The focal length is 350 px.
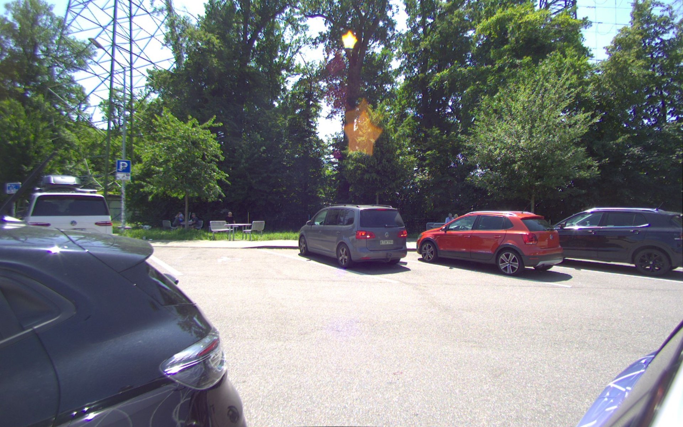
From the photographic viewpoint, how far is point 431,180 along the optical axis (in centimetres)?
2437

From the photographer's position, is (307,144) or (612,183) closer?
(612,183)

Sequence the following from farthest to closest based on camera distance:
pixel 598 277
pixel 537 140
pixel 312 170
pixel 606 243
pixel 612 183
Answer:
pixel 312 170 → pixel 612 183 → pixel 537 140 → pixel 606 243 → pixel 598 277

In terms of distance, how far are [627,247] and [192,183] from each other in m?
17.2

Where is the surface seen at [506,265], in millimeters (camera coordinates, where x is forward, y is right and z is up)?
(8351, 4001, -1267)

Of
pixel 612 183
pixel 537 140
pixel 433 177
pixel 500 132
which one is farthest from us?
pixel 433 177

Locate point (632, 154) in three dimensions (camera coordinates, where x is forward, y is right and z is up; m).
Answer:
(19.23, 16.10, 2.88)

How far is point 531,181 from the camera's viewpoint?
18.0 metres

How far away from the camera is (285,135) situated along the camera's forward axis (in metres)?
27.7

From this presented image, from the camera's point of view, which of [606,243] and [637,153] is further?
[637,153]

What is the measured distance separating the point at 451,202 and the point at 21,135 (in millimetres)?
32128

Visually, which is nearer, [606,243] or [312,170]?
[606,243]

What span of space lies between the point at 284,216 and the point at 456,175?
13.2 meters

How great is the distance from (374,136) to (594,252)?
11.6 metres

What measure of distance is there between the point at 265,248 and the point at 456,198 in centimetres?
1645

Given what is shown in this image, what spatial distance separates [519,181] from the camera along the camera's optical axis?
57.3 ft

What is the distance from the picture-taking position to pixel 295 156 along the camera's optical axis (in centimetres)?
2892

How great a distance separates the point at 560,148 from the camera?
17.0m

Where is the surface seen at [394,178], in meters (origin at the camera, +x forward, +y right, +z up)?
(19.46, 3.17, 1.64)

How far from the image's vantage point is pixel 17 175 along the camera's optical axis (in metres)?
26.4

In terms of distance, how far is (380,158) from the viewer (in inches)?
708

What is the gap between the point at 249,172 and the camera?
1083 inches

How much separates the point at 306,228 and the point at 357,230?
9.65 ft
